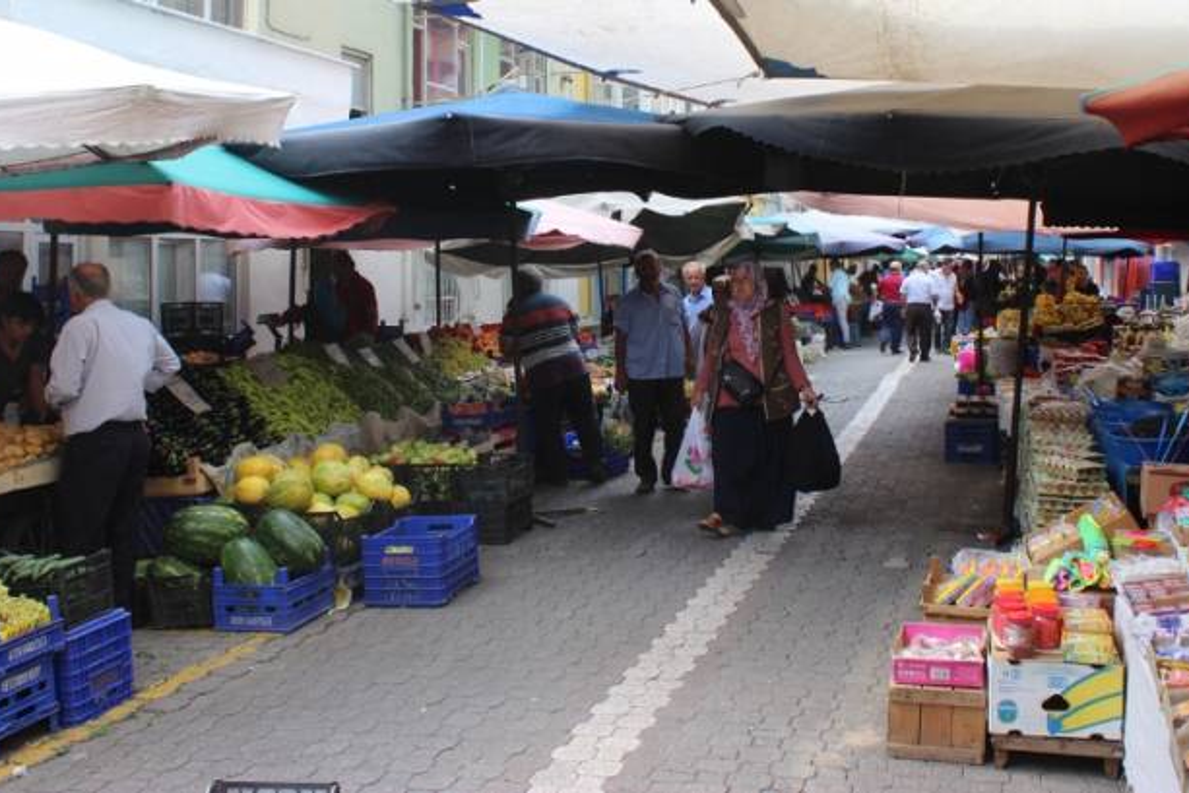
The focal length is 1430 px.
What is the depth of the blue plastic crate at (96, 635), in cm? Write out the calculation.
Edges: (62, 633), (132, 633)
Actual span ~ 29.0 cm
Apparent span = 132 - 62 = 70 px
Depth = focal length * actual span / apparent span = 1430 * 29.0 / 70 = 592.4 cm
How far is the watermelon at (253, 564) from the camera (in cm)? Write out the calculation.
Edges: (219, 565), (278, 565)
Actual span ~ 30.2 cm
Apparent span = 278 - 219 = 59 px
Depth = focal length * actual span / apparent span = 1430 * 30.2 / 59 = 732.0 cm
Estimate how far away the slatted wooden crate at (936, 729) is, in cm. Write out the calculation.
Edges: (885, 725), (987, 724)
Actual span ~ 38.0 cm
Apparent span = sqrt((987 - 885)**2 + (725 - 724)**2) = 102 px
Depth = focal length * actual span / apparent span = 1430 * 38.0 / 102 = 532.7 cm
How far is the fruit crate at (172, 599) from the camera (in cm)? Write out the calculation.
Edges: (142, 602), (213, 602)
Actual span ~ 36.6 cm
Apparent span = 213 - 142 = 71 px
Depth = focal length * actual span / apparent span = 1430 * 36.6 / 71 = 737.2 cm
